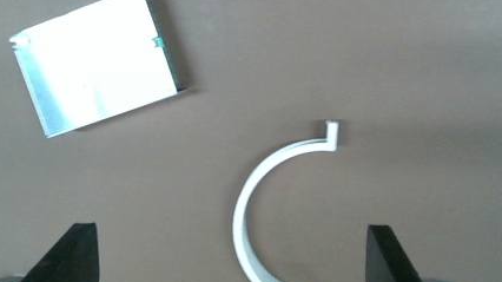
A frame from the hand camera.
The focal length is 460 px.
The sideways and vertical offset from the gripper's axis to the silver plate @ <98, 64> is 0.134 m to the left and 0.052 m up.
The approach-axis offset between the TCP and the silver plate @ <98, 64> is 0.245 m.
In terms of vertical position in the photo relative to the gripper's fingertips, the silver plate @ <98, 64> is further up.
